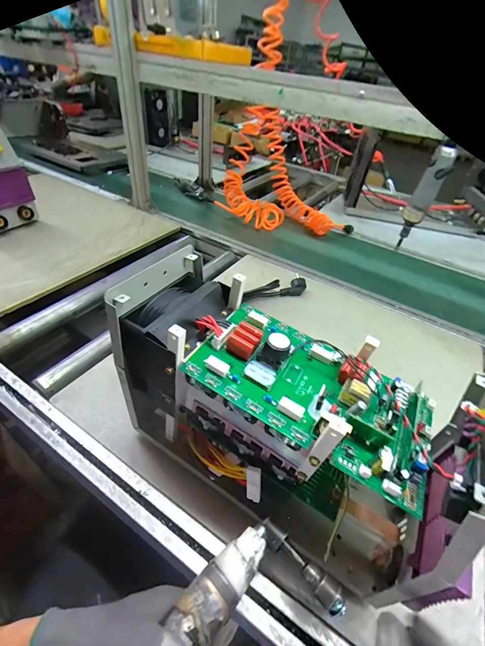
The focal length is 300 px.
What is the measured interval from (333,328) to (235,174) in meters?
0.688

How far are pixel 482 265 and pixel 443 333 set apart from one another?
0.472 m

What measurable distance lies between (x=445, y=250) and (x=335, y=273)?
465 millimetres

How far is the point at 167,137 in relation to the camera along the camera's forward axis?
66.81 inches

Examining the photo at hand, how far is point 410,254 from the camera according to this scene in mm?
980

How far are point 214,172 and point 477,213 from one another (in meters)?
1.050

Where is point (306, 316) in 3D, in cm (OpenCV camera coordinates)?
(14.5, -1.4, 69.1)

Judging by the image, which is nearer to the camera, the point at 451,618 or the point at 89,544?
the point at 451,618

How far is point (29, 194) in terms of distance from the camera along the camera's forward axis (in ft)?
2.633

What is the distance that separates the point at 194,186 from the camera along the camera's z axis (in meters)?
1.151

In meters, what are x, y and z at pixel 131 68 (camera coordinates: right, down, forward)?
(-0.290, -0.667, 0.792)

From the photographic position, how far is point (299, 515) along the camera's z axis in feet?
1.201

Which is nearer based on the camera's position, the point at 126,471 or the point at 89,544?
the point at 126,471

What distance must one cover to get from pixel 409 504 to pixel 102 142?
1.903 metres

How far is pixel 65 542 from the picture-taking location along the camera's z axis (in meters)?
0.916

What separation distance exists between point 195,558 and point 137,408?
0.622ft

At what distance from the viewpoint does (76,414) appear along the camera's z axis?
0.459 m

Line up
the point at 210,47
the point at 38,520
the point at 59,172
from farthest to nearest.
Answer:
the point at 59,172
the point at 38,520
the point at 210,47

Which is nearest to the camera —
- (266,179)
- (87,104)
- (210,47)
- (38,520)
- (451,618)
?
(451,618)

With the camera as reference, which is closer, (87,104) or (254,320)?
(254,320)

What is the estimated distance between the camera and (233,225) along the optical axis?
1.052 m

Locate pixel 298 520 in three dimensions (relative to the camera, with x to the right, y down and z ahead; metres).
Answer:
(0.067, 0.238, 0.364)

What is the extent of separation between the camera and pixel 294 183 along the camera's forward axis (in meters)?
1.548
